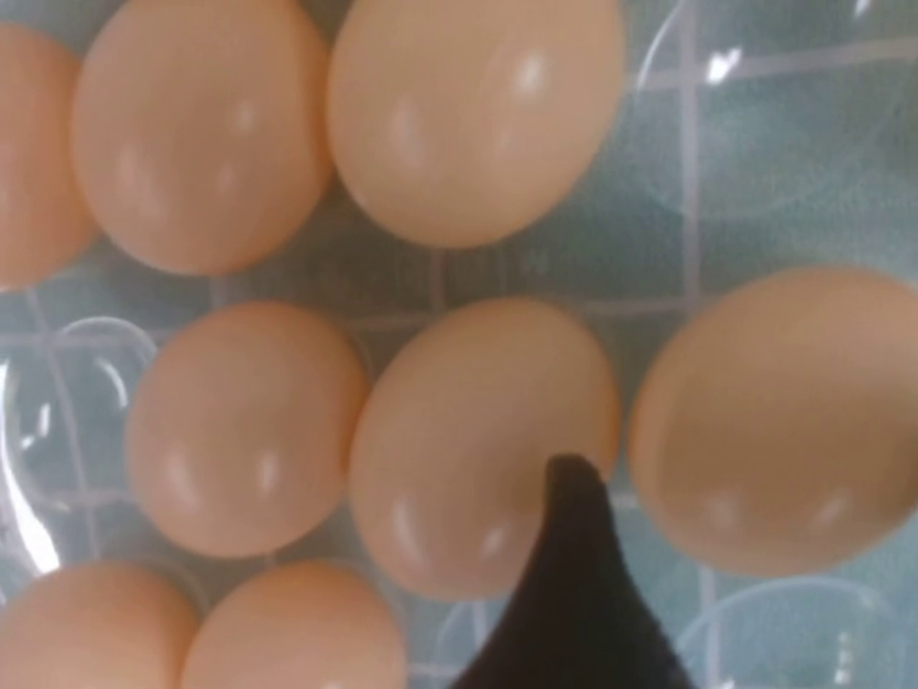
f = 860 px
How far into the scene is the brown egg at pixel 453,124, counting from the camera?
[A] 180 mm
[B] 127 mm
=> B
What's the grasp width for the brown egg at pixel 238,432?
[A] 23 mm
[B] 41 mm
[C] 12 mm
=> B
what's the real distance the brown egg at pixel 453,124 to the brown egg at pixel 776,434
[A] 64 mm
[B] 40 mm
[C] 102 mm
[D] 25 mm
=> A
